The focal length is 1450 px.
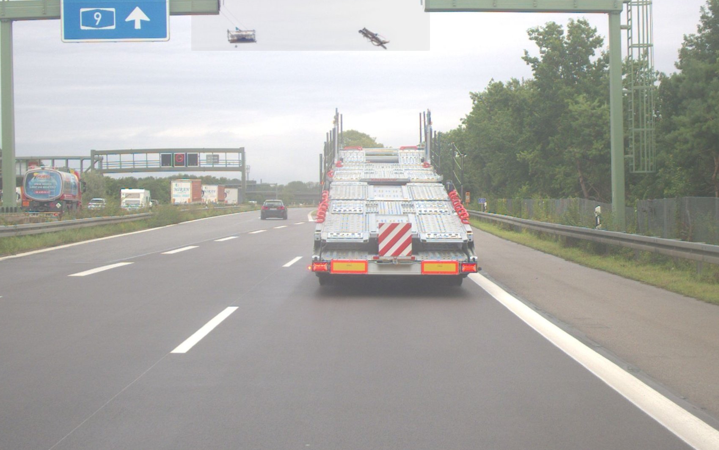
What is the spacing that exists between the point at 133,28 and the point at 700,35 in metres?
35.1

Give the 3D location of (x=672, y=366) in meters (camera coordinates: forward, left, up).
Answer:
(13.12, -2.83, -1.27)

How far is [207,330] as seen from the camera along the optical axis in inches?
633

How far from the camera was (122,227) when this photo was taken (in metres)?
58.0

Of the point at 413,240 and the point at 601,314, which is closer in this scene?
the point at 601,314

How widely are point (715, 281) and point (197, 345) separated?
39.8ft

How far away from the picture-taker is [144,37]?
144 feet

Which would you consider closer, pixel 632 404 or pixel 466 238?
pixel 632 404

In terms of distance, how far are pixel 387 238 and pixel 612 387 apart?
390 inches

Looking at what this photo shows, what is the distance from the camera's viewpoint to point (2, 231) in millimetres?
37135

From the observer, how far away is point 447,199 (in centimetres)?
2613

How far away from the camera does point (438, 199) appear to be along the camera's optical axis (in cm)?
2616

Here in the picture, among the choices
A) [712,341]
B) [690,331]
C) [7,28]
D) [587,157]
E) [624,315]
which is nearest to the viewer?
[712,341]

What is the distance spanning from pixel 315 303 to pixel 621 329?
502cm

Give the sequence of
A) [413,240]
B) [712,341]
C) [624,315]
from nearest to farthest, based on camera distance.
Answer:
[712,341] < [624,315] < [413,240]

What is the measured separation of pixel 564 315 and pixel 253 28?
26.8 metres

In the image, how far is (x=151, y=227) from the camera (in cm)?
6438

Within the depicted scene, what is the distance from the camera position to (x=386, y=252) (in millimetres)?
21082

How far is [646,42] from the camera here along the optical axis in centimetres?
4465

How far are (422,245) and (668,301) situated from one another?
373cm

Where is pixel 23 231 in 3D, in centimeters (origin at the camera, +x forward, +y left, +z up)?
(3973, 920, -18)

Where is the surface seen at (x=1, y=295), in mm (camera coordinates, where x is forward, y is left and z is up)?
(21256, 5233, -1021)

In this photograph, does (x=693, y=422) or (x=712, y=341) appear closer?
(x=693, y=422)
